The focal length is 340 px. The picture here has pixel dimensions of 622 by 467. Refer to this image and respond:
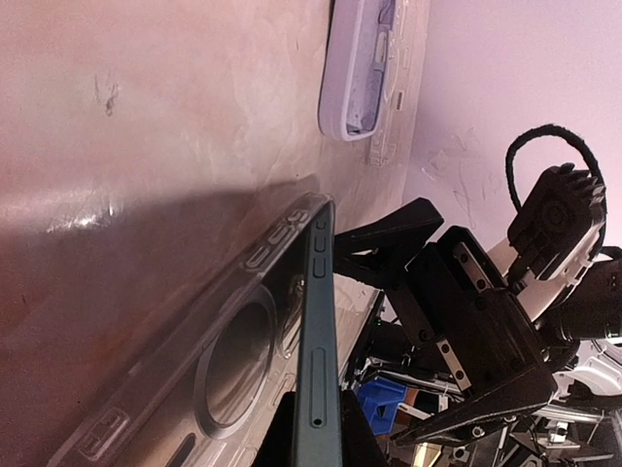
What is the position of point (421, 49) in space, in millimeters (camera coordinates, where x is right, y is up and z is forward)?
(159, 269, 433)

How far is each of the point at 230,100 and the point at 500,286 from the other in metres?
0.175

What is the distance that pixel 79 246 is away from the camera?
49mm

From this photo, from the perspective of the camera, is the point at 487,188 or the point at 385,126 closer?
the point at 385,126

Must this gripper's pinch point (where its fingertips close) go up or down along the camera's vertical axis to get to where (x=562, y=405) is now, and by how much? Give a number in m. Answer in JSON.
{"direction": "down", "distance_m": 0.386}

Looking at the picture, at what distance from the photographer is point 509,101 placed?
515 mm

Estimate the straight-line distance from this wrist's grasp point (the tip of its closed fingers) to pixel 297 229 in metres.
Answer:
0.061

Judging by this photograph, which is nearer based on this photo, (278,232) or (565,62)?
(278,232)

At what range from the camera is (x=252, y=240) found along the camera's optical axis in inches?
4.33

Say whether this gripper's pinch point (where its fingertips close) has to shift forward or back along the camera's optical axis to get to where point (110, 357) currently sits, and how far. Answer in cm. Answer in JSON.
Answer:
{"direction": "back", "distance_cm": 3.4}

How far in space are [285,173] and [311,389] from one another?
0.075 meters

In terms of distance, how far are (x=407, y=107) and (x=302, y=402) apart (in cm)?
41.0

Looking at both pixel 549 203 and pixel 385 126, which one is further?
pixel 385 126

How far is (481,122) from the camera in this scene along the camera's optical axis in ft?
1.794

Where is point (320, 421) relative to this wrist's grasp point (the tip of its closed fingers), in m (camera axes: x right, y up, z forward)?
(0.001, 0.010, -0.026)

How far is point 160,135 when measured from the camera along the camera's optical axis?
0.062 metres

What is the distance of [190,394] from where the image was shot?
89mm

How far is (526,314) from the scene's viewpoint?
0.168 meters

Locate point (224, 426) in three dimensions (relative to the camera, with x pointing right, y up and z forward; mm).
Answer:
(-34, -75, 118)

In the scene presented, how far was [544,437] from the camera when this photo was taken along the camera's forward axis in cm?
64.4

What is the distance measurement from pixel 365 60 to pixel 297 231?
0.355ft

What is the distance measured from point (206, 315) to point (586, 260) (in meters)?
0.175

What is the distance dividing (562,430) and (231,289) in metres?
0.994

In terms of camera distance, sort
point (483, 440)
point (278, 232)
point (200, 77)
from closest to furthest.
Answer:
point (200, 77), point (278, 232), point (483, 440)

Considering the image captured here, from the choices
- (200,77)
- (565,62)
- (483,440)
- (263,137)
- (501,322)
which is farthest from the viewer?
(483,440)

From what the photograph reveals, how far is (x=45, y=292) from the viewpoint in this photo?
0.044 metres

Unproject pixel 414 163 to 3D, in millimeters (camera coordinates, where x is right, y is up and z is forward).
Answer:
(192, 131, 617)
